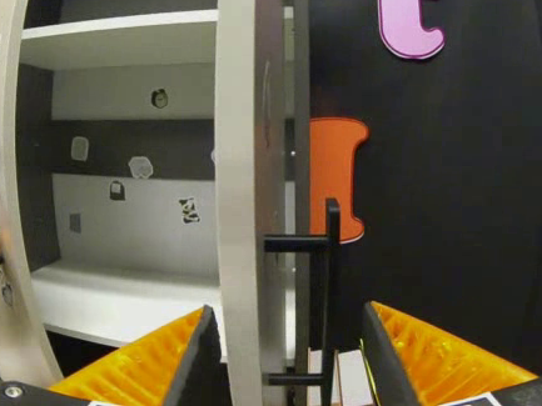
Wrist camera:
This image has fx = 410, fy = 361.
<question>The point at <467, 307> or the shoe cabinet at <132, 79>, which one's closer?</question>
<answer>That's the shoe cabinet at <132, 79>.</answer>
